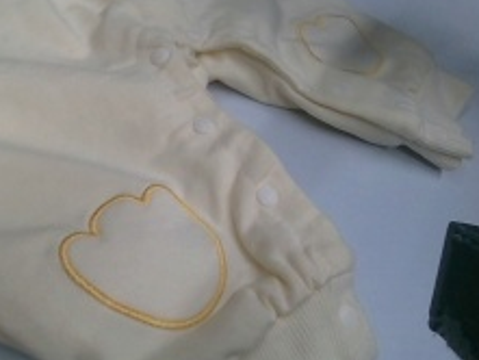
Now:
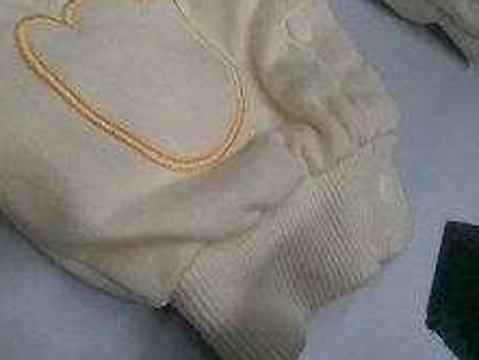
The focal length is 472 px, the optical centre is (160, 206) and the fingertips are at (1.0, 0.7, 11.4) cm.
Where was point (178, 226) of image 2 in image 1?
out of view
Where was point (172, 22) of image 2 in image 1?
[168, 212]
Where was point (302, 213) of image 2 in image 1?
[275, 348]
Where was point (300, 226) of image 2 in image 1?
[274, 359]
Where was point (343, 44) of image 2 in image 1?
[302, 203]
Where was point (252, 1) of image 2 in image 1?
[228, 181]
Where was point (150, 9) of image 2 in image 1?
[151, 206]
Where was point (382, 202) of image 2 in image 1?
[344, 328]
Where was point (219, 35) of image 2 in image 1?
[207, 210]
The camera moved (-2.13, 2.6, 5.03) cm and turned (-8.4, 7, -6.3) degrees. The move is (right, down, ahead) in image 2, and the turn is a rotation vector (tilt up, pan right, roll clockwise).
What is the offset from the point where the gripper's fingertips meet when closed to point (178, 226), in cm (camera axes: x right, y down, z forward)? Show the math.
Same point in image 1: out of view, so can't triangulate
Depth ≈ 10.1 cm
Right of the camera = (x - centre x) * depth / focal length = (178 - 160) * 10.1 / 472 = 0.4 cm
Down from the camera = (y - centre y) * depth / focal length = (226 - 206) * 10.1 / 472 = 0.4 cm
From the fingertips = (right, down, depth) - fingertips = (0.4, 0.4, 10.1) - (1.0, 0.7, 11.4) = (-0.6, -0.3, -1.3) cm
If I closed now, would that point be between the fingertips? yes
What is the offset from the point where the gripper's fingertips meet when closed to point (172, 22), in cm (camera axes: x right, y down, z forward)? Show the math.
Same point in image 1: (168, 212)
Lens distortion: small
Without the rotation = (168, 212) rotated by (8.4, -7, 6.3) degrees = (113, 140)
Disparity in y = 140 - 22 = 118 px
Pixels from centre = 140 - 206 = -66 px
Depth = (focal length * move down - pixels from centre * move ahead) / disparity = (472 * 2.6 - (-66) * 5.03) / 118 = (1227.2 - (-331.98)) / 118 = 1559.18 / 118 = 13.2 cm
Right of the camera = (x - centre x) * depth / focal length = (172 - 160) * 13.2 / 472 = 0.3 cm
Down from the camera = (y - centre y) * depth / focal length = (22 - 206) * 13.2 / 472 = -5.1 cm
From the fingertips = (right, down, depth) - fingertips = (0.3, -5.1, 13.2) - (1.0, 0.7, 11.4) = (-0.7, -5.8, 1.8) cm
If I closed now, would that point be between the fingertips? no
